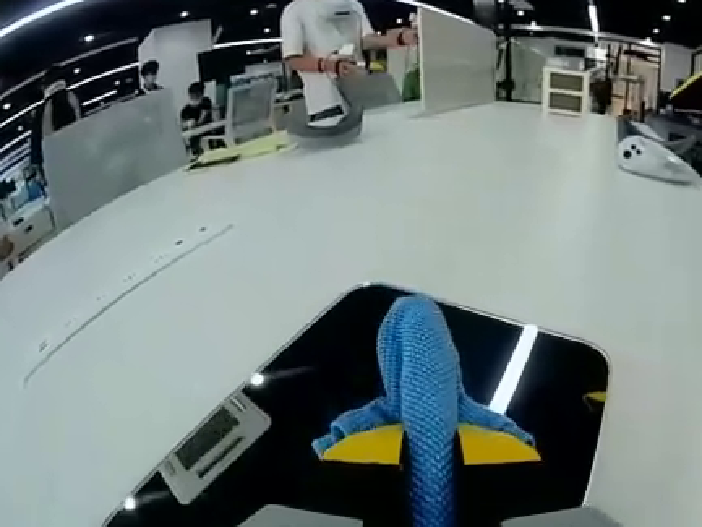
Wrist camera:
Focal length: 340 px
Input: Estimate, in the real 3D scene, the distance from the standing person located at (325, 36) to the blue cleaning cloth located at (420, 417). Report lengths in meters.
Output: 1.630 meters
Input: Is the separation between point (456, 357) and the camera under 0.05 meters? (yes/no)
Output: no
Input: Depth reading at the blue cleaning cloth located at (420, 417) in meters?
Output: 0.096 meters
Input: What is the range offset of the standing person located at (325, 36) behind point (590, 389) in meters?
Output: 1.191 meters
